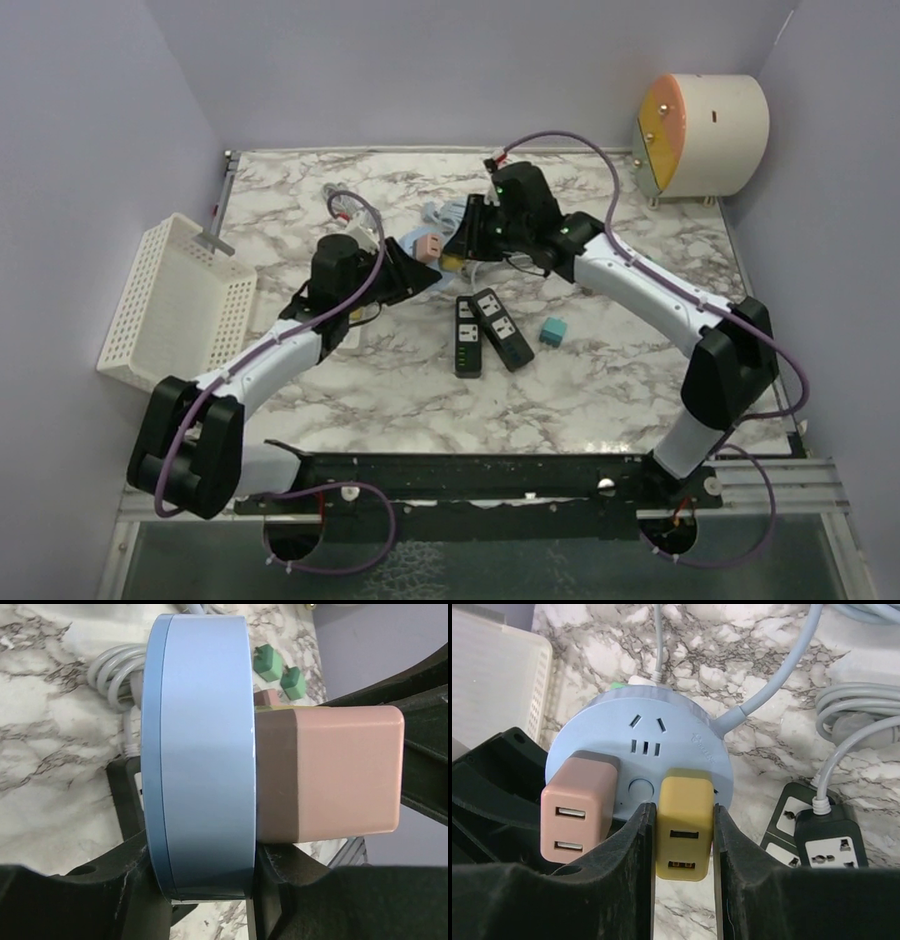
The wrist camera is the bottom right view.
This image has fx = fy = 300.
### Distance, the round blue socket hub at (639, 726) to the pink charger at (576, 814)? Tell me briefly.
Approximately 0.052 meters.

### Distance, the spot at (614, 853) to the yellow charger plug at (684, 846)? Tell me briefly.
Approximately 0.055 meters.

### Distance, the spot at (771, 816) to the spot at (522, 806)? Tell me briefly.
Approximately 0.237 meters.

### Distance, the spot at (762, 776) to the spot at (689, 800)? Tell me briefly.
Approximately 0.201 meters.

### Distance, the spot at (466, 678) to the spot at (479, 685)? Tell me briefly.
Approximately 0.018 meters.

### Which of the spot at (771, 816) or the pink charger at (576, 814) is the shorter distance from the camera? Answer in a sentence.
The pink charger at (576, 814) is the nearer one.

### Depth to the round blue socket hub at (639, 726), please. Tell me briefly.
Maybe 0.154 meters.

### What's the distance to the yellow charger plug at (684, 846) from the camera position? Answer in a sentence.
It's 0.137 meters away.

